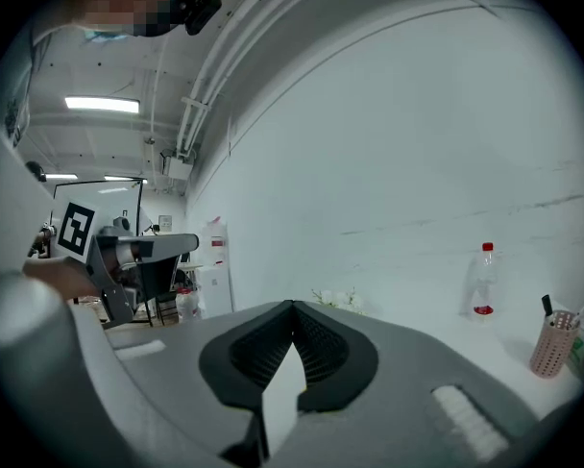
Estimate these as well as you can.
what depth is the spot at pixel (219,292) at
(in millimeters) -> 1244 mm.
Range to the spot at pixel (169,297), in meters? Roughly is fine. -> 1.42 m.
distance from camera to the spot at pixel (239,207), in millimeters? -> 1190 mm.
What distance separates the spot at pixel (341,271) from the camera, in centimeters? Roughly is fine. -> 57 cm.
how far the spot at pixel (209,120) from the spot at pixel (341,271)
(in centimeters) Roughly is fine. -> 321 cm.
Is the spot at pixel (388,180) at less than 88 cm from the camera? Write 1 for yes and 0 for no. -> 1
